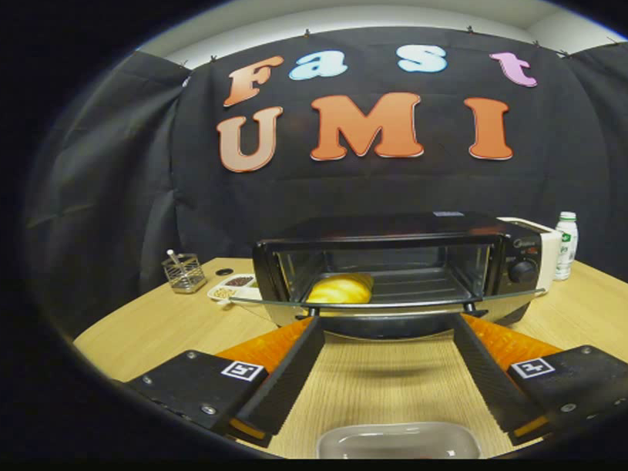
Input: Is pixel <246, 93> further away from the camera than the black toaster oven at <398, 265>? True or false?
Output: true
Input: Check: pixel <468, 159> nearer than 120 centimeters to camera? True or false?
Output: true
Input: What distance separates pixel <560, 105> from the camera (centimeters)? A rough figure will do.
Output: Roughly 42 centimeters.
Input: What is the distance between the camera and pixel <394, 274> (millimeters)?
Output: Roughly 384 millimeters from the viewpoint.
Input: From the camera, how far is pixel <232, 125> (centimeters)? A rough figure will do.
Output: Looks like 85 centimeters.
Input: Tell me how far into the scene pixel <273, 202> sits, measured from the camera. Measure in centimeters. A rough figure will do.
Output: I'd say 87 centimeters.
